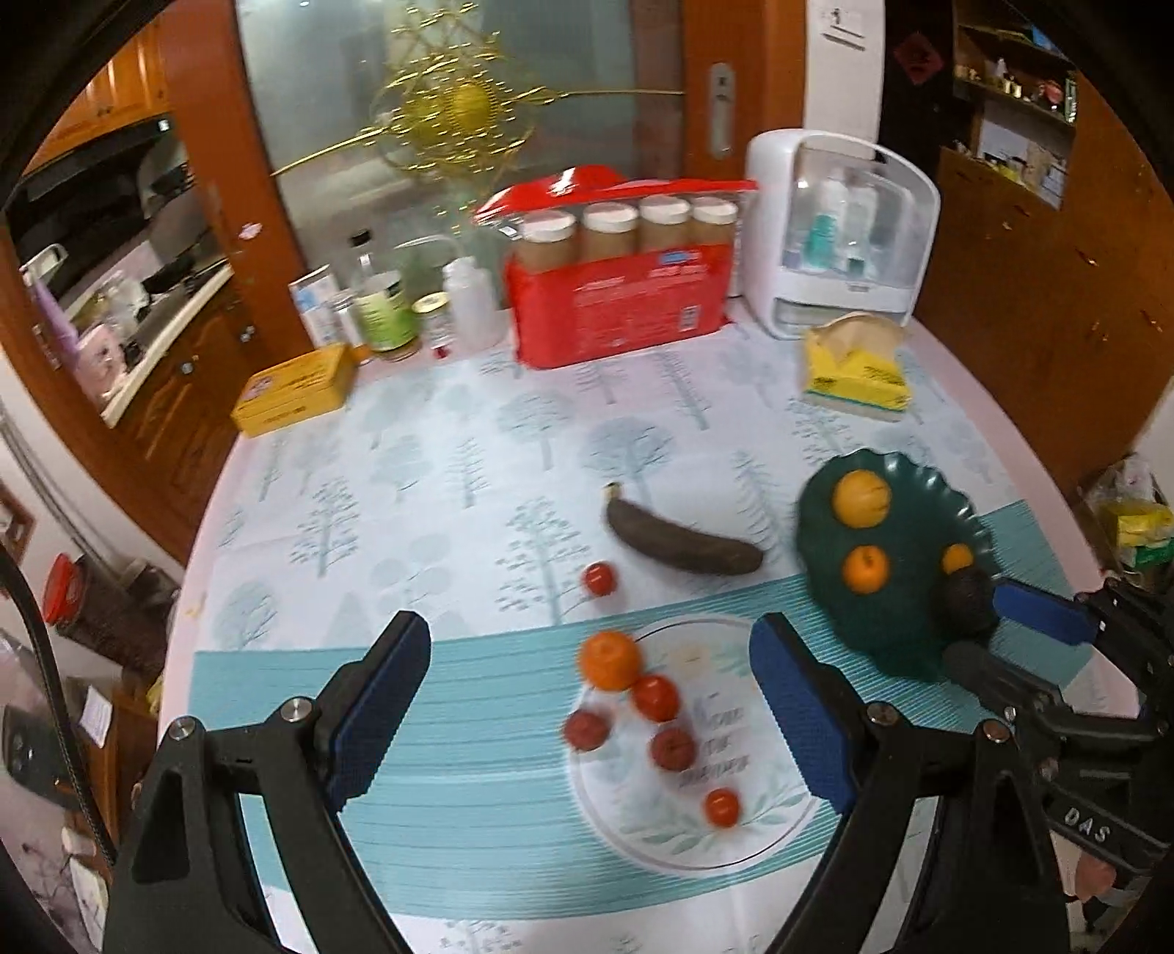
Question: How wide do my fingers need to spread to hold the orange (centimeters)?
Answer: Around 4.4 cm, I'd say.

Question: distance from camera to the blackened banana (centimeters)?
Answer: Somewhere near 34.2 cm.

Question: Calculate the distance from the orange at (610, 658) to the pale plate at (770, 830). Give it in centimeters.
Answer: Straight line: 17.4 cm.

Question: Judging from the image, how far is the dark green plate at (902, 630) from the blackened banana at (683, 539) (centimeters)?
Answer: They're about 20.8 cm apart.

